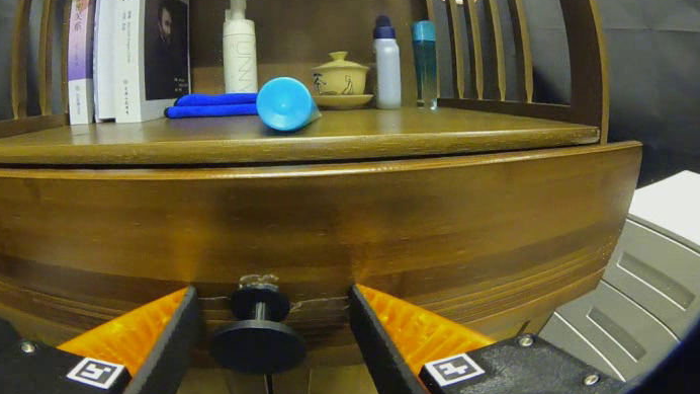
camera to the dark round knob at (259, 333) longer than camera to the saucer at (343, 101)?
no
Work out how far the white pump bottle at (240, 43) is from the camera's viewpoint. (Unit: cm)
~36.8 centimeters
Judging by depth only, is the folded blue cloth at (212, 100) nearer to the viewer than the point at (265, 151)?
no
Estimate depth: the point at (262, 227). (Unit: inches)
~5.6 inches
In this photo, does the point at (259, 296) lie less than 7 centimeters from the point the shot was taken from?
no
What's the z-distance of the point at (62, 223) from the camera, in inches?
~4.8 inches
